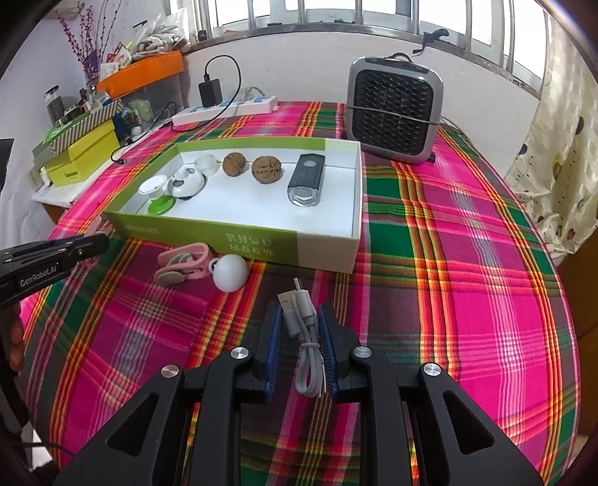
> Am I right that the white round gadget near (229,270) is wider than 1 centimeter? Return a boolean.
True
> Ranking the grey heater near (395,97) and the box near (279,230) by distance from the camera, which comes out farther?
Between the grey heater near (395,97) and the box near (279,230), the more distant from the lens is the grey heater.
